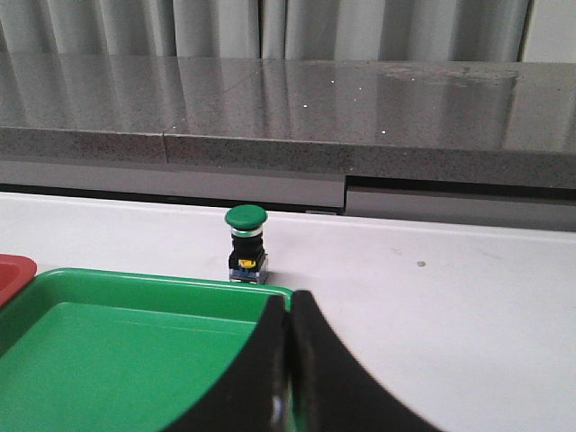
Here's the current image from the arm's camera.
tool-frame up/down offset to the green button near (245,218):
Down 7.8cm.
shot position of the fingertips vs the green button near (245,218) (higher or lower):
Lower.
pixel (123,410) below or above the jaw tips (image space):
Below.
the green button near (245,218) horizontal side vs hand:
Left.
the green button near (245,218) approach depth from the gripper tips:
26.7cm.
